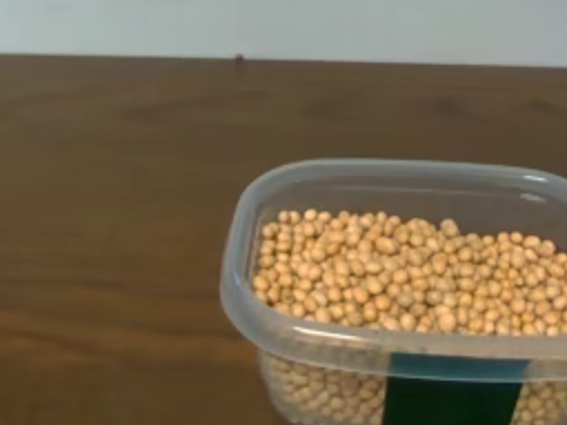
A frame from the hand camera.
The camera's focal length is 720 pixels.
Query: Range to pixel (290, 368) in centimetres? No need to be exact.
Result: That's 27 centimeters.
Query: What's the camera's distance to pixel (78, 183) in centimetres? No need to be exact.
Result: Close to 46 centimeters.
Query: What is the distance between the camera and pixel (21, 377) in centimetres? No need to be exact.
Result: 33 centimeters.
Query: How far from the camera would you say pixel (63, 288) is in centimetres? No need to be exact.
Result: The depth is 38 centimeters.
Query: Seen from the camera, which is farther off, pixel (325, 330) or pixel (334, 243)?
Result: The farther one is pixel (334, 243).
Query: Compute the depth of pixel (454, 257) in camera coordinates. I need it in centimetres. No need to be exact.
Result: About 31 centimeters.
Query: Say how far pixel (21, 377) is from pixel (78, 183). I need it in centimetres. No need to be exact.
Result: Looks like 16 centimeters.
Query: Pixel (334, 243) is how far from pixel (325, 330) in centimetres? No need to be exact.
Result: The distance is about 7 centimeters.
